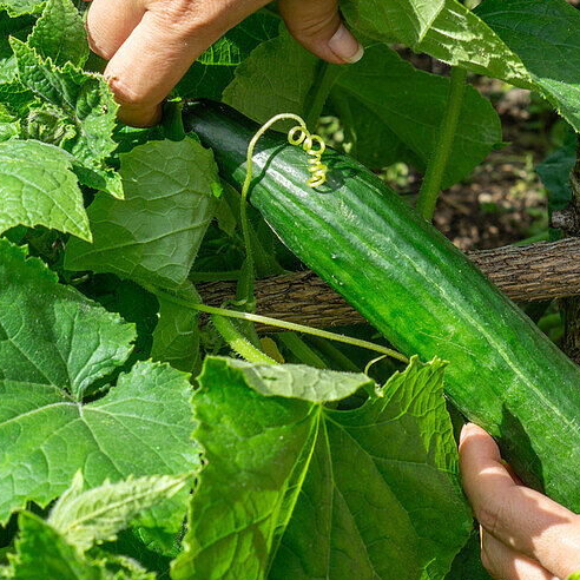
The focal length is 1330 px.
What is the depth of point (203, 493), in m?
0.463
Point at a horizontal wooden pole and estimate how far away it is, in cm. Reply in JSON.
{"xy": [568, 259], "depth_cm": 65.2}
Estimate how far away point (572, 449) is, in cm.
56.3
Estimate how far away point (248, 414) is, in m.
0.478
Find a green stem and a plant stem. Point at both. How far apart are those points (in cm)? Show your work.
Green stem: pixel (282, 325), depth ~ 54.8 cm
Plant stem: pixel (442, 145), depth ~ 64.9 cm
Offset across the image ~ 10.9 cm
Depth offset = 64.9 - 54.8 = 10.1 cm
Total distance = sqrt(offset across the image**2 + depth offset**2) = sqrt(10.9**2 + 10.1**2) = 14.9 cm
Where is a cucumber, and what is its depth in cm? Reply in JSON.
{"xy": [445, 320], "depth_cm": 56.8}
